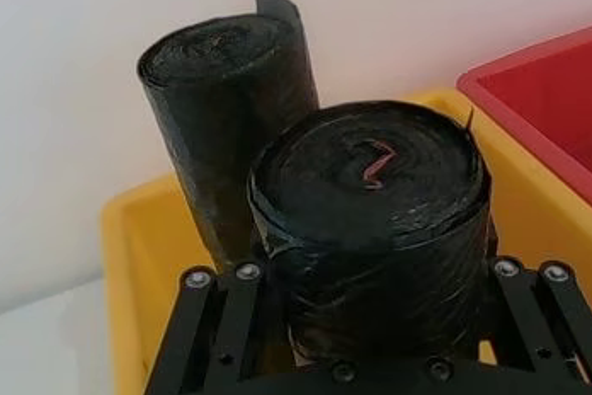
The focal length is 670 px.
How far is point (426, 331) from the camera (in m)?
0.13
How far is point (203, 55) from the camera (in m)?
0.19
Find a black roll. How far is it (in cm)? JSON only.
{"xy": [228, 82], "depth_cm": 17.7}
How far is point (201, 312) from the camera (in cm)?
14.1
